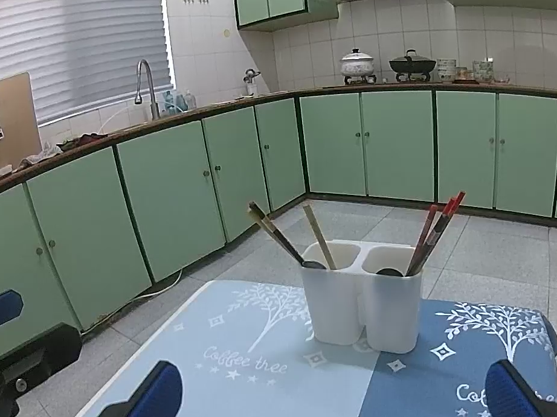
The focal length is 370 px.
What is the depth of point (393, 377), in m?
0.430
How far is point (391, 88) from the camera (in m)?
2.004
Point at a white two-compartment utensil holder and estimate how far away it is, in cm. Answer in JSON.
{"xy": [351, 296], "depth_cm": 44.8}
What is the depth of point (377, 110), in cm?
211.1
